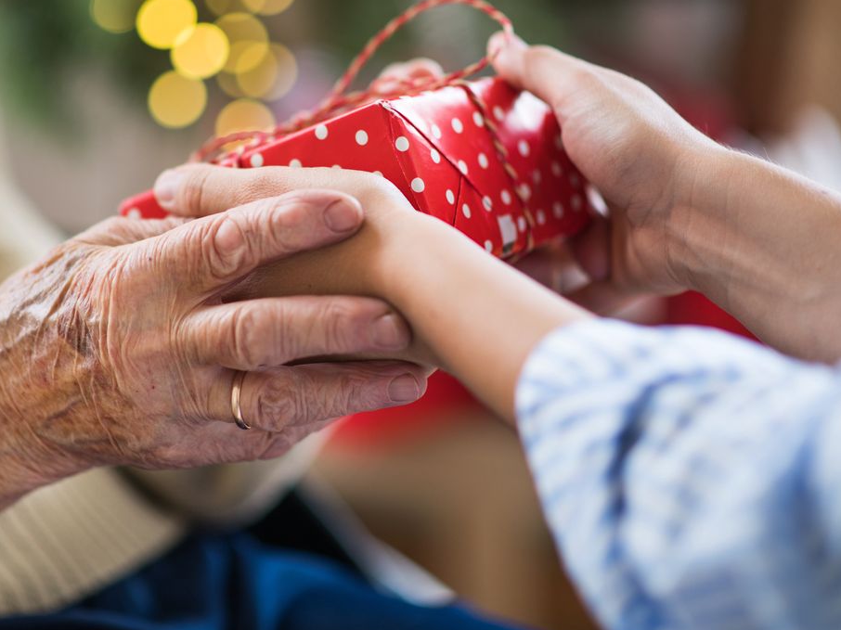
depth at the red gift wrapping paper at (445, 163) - 420 mm
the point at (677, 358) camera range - 319 mm
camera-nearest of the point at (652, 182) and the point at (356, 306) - The point at (356, 306)
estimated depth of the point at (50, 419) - 412 mm
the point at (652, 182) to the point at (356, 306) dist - 140 mm
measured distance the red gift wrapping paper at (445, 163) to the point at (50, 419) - 148 mm
